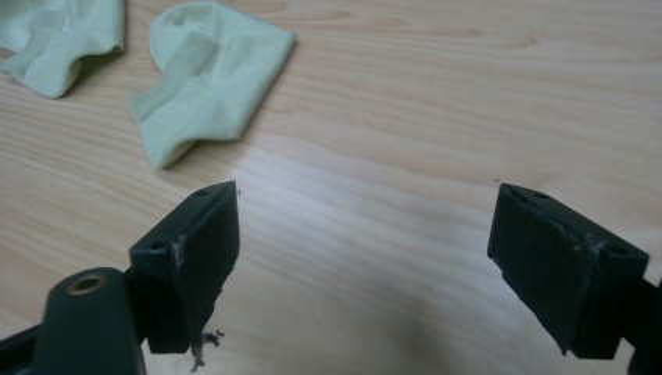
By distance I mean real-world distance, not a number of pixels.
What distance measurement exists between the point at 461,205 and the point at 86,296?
13.8cm

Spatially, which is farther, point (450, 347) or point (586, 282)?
point (450, 347)

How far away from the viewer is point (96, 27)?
0.23 meters

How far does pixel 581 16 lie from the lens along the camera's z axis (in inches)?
8.23

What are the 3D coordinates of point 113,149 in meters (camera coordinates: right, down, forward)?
(-0.122, -0.021, 0.189)

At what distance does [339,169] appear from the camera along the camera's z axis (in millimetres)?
167

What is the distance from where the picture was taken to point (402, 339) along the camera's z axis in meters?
0.12

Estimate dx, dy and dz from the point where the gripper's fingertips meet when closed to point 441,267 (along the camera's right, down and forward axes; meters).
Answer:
(0.036, 0.026, 0.025)

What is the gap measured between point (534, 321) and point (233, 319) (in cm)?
11.5

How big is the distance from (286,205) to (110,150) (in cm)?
11.0

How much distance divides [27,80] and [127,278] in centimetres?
24.4

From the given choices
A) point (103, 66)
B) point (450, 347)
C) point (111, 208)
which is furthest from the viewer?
point (103, 66)

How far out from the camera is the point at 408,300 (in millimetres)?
132

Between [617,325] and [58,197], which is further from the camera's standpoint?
[58,197]

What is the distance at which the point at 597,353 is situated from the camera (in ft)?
0.22

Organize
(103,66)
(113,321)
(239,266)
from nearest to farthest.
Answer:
(113,321) → (239,266) → (103,66)

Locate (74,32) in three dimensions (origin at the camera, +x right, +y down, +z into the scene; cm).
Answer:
(-18.0, -10.9, 23.6)

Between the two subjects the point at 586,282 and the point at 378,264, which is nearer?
the point at 586,282

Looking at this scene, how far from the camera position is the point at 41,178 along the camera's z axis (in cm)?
18.3

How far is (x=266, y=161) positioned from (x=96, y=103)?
0.412ft

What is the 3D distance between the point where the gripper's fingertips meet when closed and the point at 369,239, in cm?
3.9

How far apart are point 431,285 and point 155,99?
185mm

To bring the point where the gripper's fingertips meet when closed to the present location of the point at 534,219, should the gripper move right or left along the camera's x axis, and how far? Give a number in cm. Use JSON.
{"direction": "right", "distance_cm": 3.9}

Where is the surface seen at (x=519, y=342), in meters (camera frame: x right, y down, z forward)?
(0.068, 0.056, 0.121)

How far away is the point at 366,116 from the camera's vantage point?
0.18 meters

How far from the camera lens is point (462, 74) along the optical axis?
0.19m

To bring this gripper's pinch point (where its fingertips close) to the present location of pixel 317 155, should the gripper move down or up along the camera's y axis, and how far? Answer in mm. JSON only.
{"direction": "up", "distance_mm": 23}
